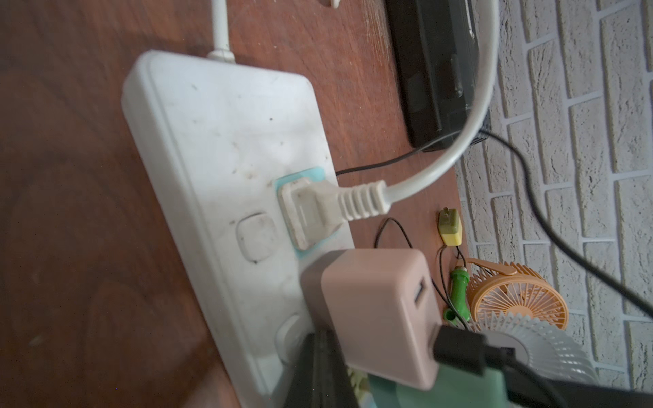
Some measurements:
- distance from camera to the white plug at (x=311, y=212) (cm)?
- 9.0 centimetres.
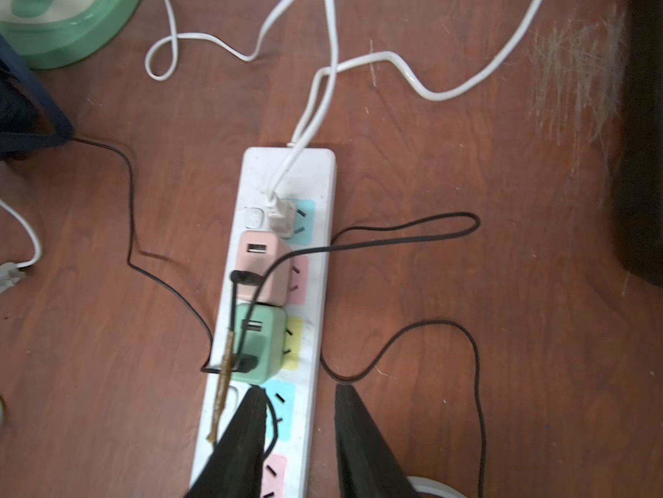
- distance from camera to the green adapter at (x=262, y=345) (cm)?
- 15.2 centimetres.
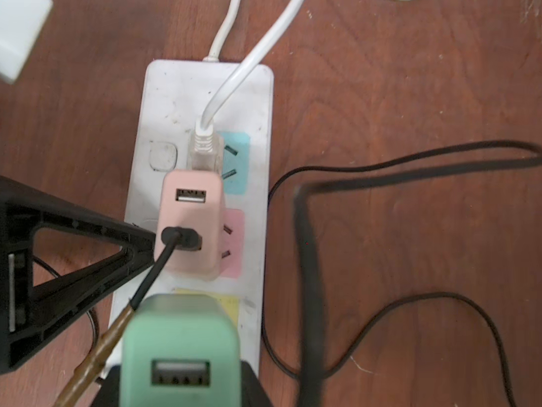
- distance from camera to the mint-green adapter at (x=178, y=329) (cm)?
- 6.9 centimetres.
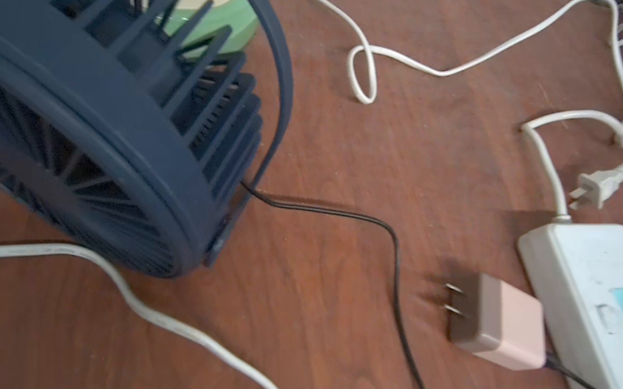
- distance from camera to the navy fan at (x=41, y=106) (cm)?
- 8.2 centimetres.
